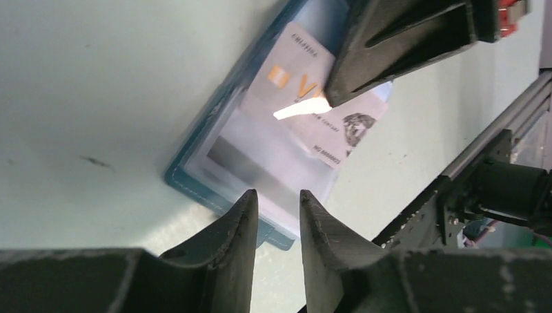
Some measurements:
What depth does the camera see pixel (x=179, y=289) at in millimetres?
Roughly 45 millimetres
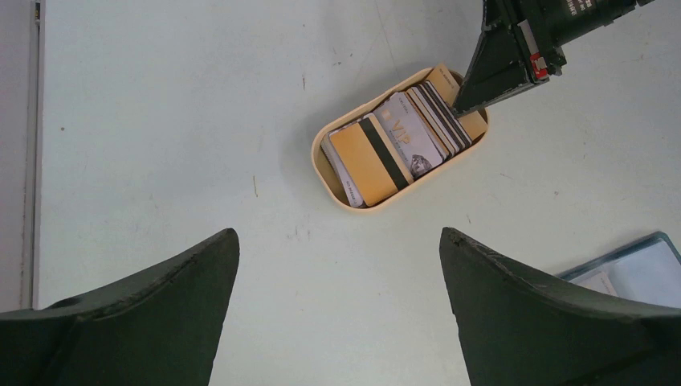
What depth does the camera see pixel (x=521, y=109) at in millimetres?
Roughly 406 millimetres
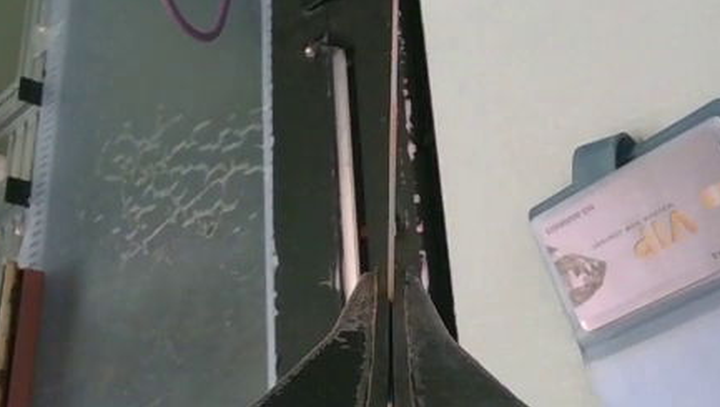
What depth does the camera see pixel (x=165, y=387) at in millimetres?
Roughly 522 millimetres
